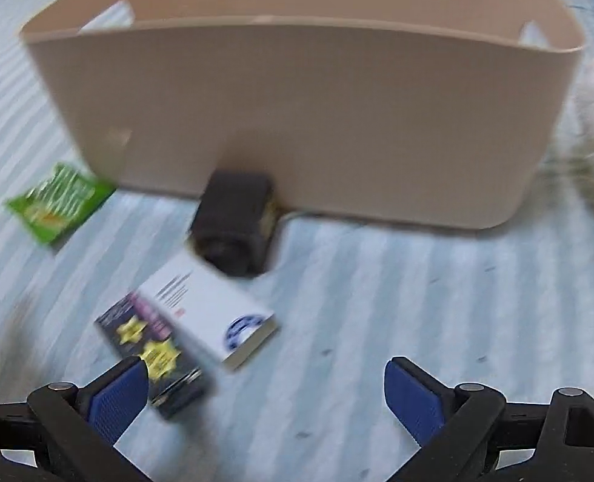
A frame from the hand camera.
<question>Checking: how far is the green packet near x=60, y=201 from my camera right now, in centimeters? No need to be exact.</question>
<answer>25</answer>
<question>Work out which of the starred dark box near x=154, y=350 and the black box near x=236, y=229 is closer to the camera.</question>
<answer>starred dark box</answer>
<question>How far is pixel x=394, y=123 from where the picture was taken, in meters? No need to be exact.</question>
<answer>0.19</answer>
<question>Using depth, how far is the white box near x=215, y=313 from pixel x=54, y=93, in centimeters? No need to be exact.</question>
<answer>15</answer>
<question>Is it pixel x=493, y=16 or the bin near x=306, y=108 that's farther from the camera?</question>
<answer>pixel x=493, y=16</answer>
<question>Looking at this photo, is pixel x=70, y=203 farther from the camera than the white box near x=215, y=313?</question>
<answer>yes</answer>
